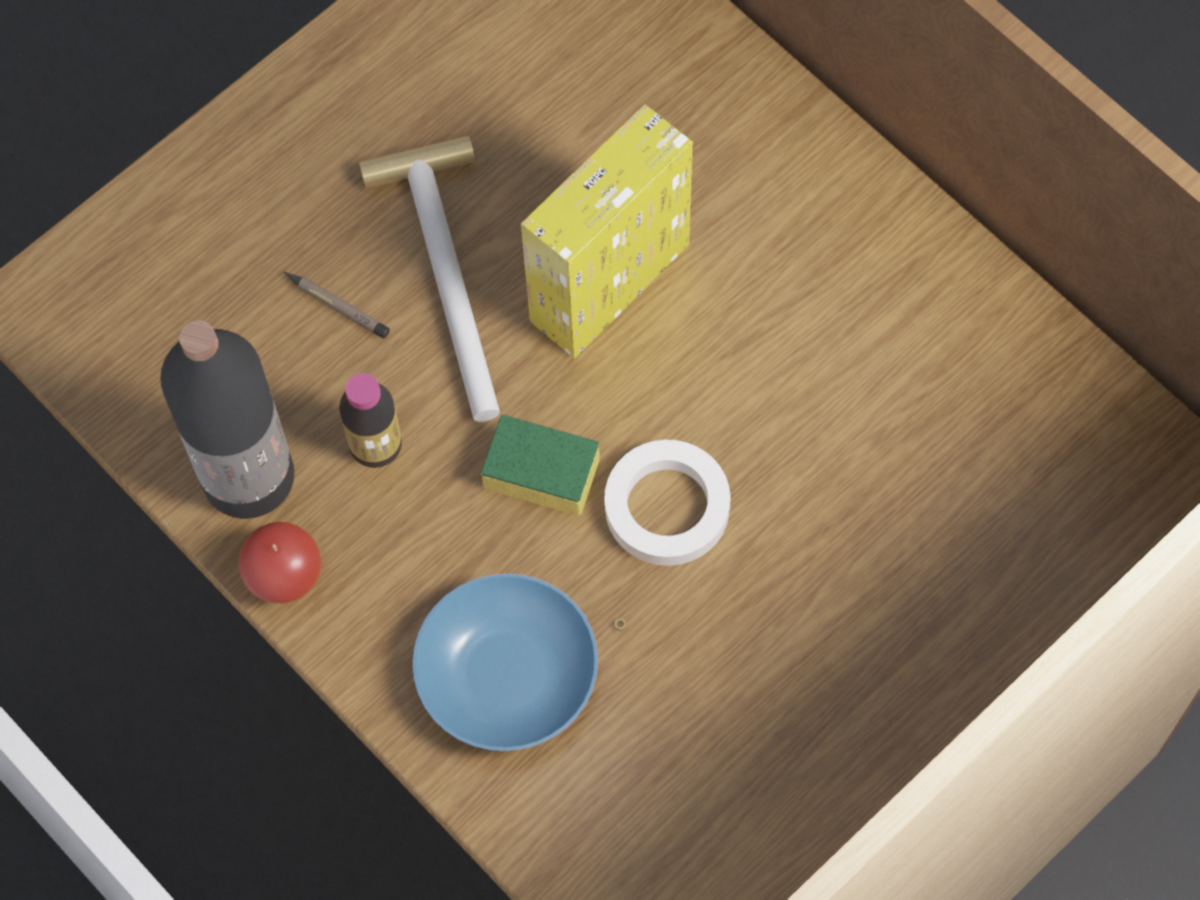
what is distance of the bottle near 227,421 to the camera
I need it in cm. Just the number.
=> 232
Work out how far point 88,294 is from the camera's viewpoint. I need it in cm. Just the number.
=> 262
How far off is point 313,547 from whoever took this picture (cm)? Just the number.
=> 246
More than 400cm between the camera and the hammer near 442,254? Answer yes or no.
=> no
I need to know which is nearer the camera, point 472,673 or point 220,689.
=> point 472,673
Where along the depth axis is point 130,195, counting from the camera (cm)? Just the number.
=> 266
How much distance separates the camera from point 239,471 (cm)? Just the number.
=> 242
